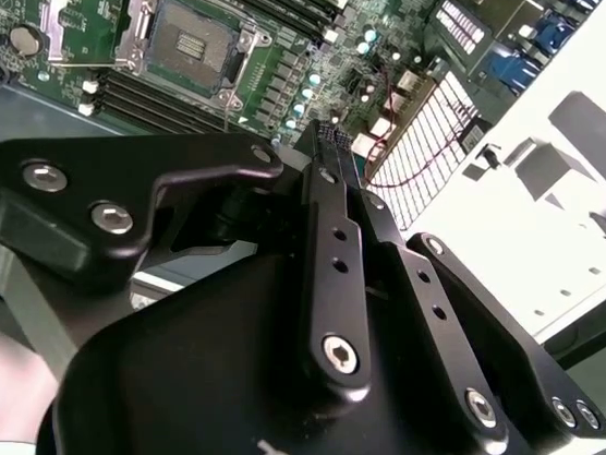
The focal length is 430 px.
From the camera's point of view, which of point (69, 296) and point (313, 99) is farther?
point (313, 99)

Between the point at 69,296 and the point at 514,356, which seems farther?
the point at 514,356

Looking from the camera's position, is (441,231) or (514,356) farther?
(441,231)

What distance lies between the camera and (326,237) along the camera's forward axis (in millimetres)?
95

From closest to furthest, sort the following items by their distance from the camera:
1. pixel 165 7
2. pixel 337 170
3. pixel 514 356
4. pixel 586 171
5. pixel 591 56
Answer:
pixel 514 356, pixel 337 170, pixel 591 56, pixel 165 7, pixel 586 171

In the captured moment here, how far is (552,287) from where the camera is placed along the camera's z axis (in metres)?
0.494

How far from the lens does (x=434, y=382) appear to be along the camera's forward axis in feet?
0.255

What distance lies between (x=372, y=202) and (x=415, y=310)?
0.050 meters

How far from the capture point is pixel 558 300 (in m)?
0.508

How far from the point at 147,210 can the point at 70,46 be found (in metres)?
0.311

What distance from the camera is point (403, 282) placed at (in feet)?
0.324

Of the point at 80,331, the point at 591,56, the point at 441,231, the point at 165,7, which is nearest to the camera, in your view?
the point at 80,331

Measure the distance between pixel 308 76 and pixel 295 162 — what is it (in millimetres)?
209

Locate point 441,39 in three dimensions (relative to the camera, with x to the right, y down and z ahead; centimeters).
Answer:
(8.6, -11.6, 26.9)

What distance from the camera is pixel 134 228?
2.89 inches

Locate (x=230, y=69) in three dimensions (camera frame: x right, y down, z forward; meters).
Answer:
(-0.055, -0.120, 0.325)

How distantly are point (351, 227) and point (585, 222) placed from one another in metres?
0.421

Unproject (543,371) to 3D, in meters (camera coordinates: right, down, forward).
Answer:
(0.054, 0.032, 0.098)

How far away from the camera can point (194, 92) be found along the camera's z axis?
1.105 ft

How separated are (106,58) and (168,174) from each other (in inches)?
11.30

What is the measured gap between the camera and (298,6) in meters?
0.297

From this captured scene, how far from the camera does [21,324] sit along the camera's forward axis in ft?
0.243

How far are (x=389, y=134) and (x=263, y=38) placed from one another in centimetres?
11.6
